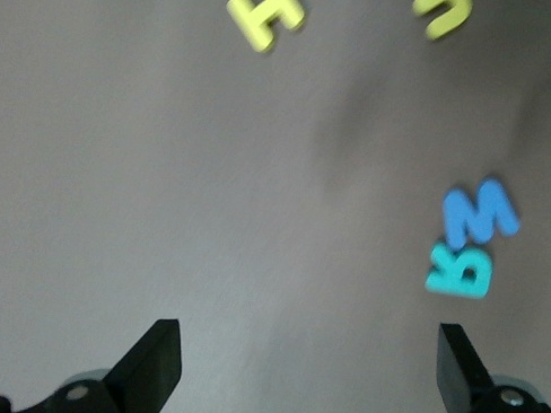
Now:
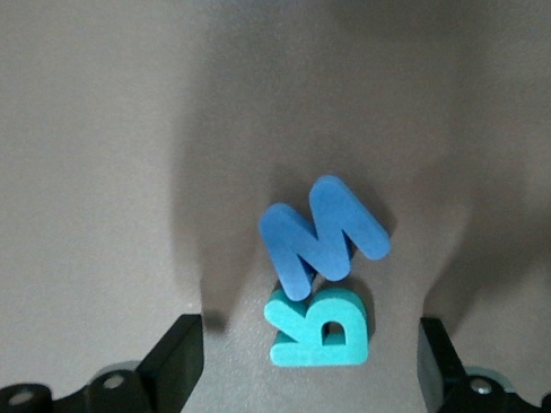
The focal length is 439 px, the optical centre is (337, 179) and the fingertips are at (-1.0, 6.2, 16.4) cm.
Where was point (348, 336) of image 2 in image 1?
[477, 279]
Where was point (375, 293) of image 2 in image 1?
[498, 257]
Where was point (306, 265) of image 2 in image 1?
[465, 229]
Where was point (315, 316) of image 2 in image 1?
[460, 262]
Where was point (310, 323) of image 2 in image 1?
[457, 266]
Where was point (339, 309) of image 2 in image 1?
[476, 261]
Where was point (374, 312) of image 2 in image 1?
[494, 267]
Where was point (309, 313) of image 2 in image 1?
[458, 259]
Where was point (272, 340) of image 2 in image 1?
[425, 274]
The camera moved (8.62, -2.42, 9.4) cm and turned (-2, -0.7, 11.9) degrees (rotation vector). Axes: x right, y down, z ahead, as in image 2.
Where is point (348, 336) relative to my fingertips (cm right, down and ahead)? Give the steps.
Same point in image 1: (477, 279)
Lens distortion: small
Without the rotation = (477, 279) rotated by (2, 0.7, -11.9) degrees = (498, 232)
Parallax in x = 498 - 348 = 150 px
Pixels from centre = 498 - 337 = 161 px
Depth = (focal length * move right - pixels from centre * move ahead) / parallax = (439 * 8.62 - 161 * 9.4) / 150 = (3784.18 - 1513.4) / 150 = 2270.78 / 150 = 15.1 cm
Right of the camera = (x - centre x) * depth / focal length = (348 - 337) * 15.1 / 439 = 0.4 cm
Down from the camera = (y - centre y) * depth / focal length = (336 - 179) * 15.1 / 439 = 5.4 cm
From the fingertips = (right, down, depth) - fingertips = (0.4, 5.4, 15.1) - (-1.0, 6.2, 16.4) = (1.4, -0.8, -1.3) cm
Between the fingers? yes
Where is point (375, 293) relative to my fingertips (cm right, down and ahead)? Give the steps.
Same point in image 1: (498, 257)
Lens distortion: small
Without the rotation = (498, 257) rotated by (2, 0.7, -11.9) degrees = (514, 206)
Parallax in x = 514 - 375 = 139 px
Pixels from centre = 514 - 337 = 177 px
Depth = (focal length * move right - pixels from centre * move ahead) / parallax = (439 * 8.62 - 177 * 9.4) / 139 = (3784.18 - 1663.8) / 139 = 2120.38 / 139 = 15.3 cm
Right of the camera = (x - centre x) * depth / focal length = (375 - 337) * 15.3 / 439 = 1.3 cm
Down from the camera = (y - centre y) * depth / focal length = (293 - 179) * 15.3 / 439 = 4.0 cm
From the fingertips = (right, down, depth) - fingertips = (1.3, 4.0, 15.3) - (-1.0, 6.2, 16.4) = (2.3, -2.2, -1.1) cm
Between the fingers? no
